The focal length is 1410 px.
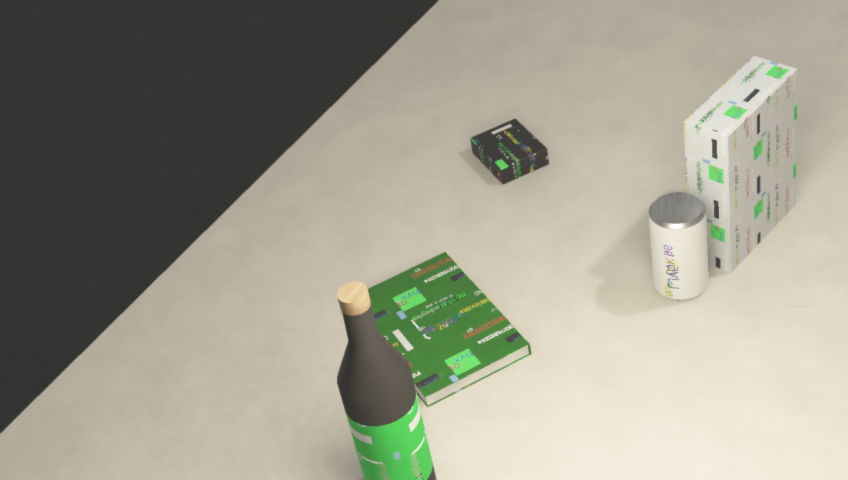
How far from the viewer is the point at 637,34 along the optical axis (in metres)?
2.16

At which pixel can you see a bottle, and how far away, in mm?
[380, 397], 1403 mm

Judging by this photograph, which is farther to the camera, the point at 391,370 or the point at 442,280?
the point at 442,280

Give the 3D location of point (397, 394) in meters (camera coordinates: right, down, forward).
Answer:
(-0.026, 0.154, 1.410)

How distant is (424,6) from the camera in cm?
391.7

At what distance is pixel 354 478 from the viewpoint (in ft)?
5.18

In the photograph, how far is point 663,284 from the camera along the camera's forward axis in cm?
169.9

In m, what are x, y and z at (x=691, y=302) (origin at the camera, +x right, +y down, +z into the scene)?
(0.323, 0.075, 1.703)

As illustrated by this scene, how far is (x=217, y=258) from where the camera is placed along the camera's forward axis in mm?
1909

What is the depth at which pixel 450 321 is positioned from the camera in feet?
5.64

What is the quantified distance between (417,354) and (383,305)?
0.10 metres

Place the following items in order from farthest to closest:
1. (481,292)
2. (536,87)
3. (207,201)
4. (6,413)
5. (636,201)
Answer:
1. (207,201)
2. (6,413)
3. (536,87)
4. (636,201)
5. (481,292)

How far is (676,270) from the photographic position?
1.67m

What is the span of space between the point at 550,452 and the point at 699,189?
0.37 meters

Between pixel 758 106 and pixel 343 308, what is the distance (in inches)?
22.80

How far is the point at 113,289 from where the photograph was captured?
3.20 m

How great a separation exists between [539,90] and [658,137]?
0.22m

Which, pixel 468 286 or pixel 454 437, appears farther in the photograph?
pixel 468 286
